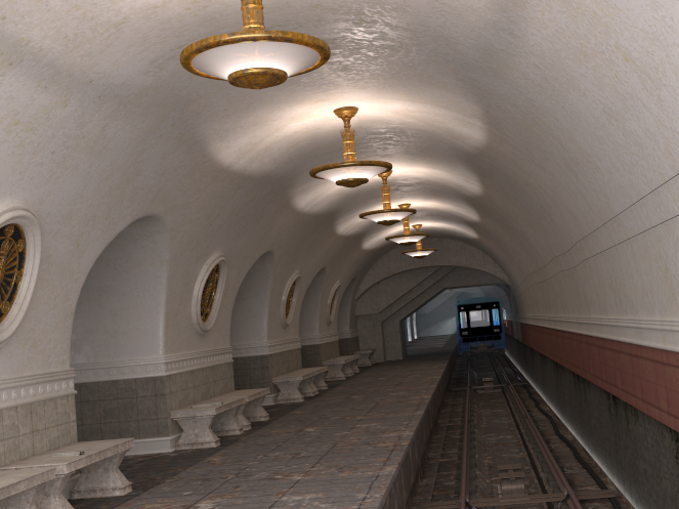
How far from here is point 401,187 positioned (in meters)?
18.0

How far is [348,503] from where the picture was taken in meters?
7.23

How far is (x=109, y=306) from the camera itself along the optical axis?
1192 cm

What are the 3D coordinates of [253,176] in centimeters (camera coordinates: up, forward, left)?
(106, 1246, 117)

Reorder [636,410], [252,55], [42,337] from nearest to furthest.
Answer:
[252,55]
[42,337]
[636,410]

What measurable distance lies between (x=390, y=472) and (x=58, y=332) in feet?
11.3

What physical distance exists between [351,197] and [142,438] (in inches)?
289

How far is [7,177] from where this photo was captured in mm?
7271

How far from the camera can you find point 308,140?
12.2m

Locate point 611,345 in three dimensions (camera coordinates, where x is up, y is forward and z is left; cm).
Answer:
(-107, 1046, -319)

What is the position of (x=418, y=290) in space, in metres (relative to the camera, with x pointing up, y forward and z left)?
(-1.25, 31.57, -2.76)

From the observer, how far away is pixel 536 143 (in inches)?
370

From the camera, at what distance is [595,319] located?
11495 mm

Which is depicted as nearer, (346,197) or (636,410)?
(636,410)

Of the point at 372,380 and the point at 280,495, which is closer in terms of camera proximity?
the point at 280,495

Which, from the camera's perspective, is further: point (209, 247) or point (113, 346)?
point (209, 247)

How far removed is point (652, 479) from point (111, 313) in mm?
6944

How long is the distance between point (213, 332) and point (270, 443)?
3039mm

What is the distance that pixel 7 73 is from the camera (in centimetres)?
639

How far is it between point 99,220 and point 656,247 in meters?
5.34

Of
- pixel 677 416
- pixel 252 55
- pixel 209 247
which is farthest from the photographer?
pixel 209 247

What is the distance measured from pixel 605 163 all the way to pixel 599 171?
1.31ft

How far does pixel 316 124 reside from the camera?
11.5 metres
